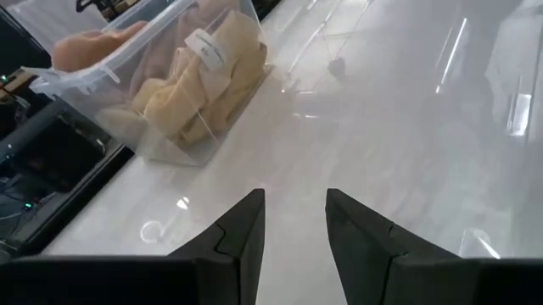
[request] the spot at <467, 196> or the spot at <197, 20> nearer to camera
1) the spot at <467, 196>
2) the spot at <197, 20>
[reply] 1
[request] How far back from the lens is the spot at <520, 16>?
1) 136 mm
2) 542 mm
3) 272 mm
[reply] 3
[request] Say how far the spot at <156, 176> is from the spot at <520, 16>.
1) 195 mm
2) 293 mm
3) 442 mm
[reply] 3
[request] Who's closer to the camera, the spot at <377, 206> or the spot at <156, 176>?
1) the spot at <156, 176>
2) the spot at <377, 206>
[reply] 2
